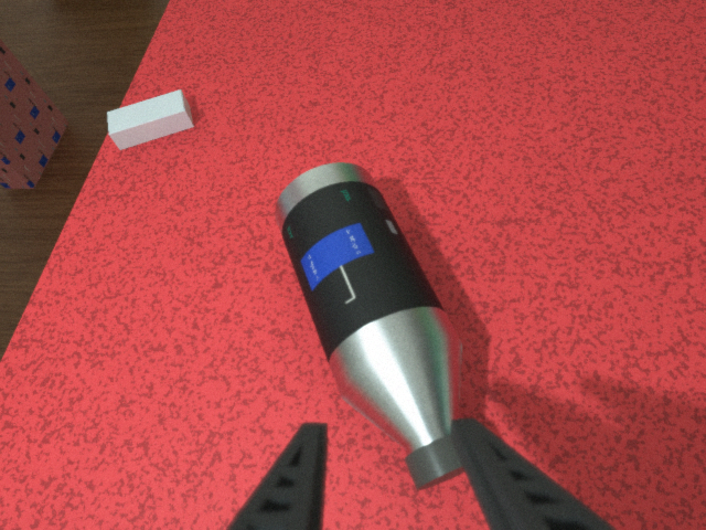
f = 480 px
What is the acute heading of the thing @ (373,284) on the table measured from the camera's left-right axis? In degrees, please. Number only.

69

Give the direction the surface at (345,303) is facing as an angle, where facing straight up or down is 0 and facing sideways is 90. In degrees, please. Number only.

26

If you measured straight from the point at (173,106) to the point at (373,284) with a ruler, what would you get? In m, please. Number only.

0.247

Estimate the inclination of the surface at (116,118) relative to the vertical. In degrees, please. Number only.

90

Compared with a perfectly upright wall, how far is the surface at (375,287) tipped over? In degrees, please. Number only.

88

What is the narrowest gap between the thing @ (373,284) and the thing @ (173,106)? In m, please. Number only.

0.148

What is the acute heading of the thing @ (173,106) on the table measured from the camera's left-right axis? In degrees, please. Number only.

18

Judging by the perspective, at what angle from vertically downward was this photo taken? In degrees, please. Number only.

31

